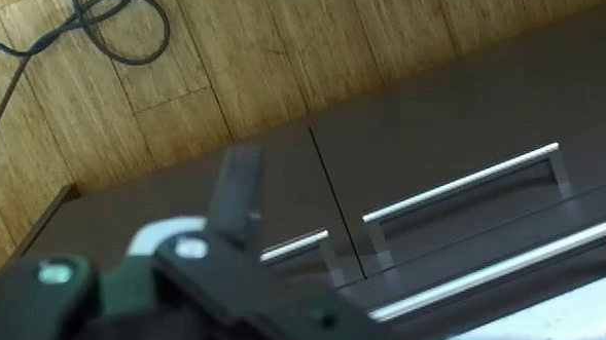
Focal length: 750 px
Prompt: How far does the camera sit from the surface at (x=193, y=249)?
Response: 118 mm.

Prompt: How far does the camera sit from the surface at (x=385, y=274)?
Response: 559 mm.

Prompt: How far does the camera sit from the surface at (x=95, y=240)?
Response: 989 mm.

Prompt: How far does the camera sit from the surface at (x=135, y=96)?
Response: 1263 mm.

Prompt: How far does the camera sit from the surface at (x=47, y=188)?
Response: 1294 mm.

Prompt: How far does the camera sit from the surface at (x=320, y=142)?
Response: 1019 mm.

